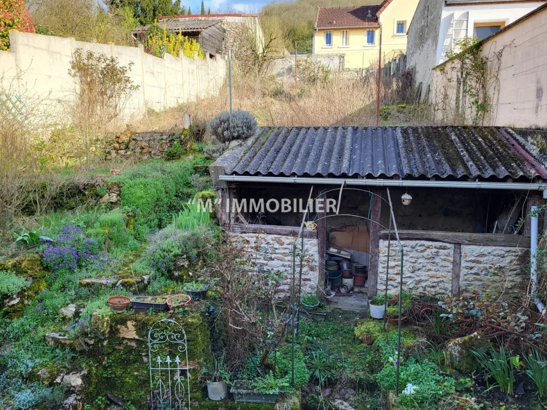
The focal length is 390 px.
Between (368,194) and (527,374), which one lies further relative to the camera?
(368,194)

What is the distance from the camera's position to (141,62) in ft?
47.3

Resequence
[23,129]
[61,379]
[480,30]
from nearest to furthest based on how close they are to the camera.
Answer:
1. [61,379]
2. [23,129]
3. [480,30]

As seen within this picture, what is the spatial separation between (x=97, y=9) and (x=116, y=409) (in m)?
19.5

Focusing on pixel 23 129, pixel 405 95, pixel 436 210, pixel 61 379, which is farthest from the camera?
pixel 405 95

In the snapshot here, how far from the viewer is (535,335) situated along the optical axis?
4948mm

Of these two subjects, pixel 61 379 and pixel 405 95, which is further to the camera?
pixel 405 95

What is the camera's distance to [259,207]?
874 cm

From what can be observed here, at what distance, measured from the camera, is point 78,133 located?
33.0 ft

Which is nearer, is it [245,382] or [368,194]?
[245,382]

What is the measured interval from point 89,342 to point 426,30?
1559 cm

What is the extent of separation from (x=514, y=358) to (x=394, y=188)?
13.5 ft

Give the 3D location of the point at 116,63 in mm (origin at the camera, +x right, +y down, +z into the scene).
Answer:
(-5093, -4565, 12537)

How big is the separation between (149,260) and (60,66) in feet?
26.9

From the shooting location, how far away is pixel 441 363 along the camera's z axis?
5.25 metres

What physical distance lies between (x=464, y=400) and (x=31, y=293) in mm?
5767

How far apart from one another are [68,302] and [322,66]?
1703cm

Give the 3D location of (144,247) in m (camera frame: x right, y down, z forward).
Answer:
(-2.40, 0.79, 7.22)

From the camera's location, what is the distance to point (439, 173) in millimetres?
6298

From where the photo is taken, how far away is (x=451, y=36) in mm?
12750

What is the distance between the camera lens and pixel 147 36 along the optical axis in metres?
18.4

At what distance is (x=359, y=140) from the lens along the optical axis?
796cm

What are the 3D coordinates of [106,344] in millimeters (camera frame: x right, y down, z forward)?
(-2116, 1772, 4898)
